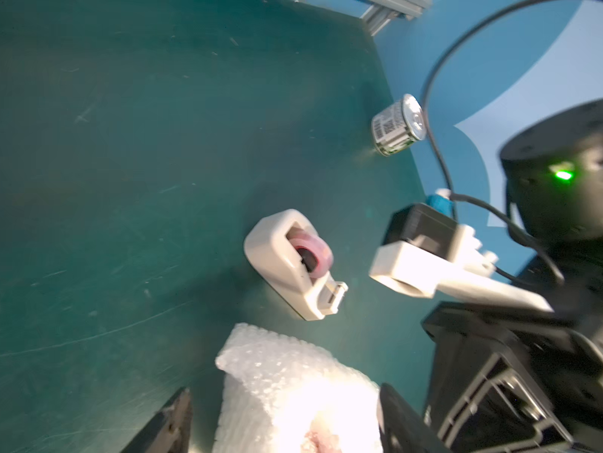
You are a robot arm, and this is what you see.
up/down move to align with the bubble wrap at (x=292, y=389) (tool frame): down: 7.4 cm
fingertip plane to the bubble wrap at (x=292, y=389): 4.3 cm
